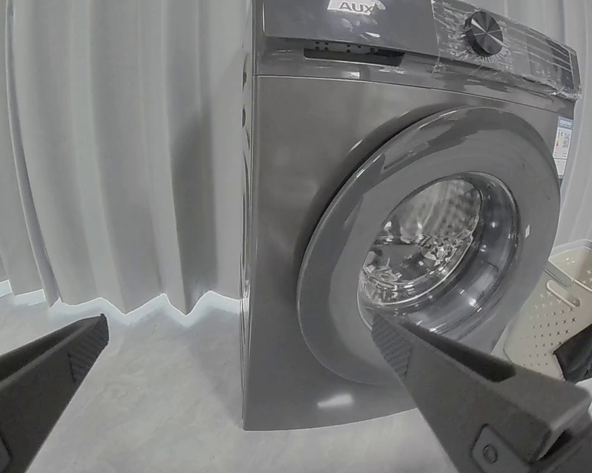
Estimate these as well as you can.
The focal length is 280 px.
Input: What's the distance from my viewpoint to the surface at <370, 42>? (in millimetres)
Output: 268 millimetres.
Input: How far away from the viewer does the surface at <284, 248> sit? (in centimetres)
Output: 37.7 centimetres.
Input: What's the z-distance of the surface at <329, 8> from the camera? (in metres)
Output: 0.247 metres.
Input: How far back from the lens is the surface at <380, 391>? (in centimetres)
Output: 60.0 centimetres.
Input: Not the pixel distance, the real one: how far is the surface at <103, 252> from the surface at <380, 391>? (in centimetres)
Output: 81.8 centimetres.
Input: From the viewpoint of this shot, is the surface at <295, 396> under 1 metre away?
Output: Yep.
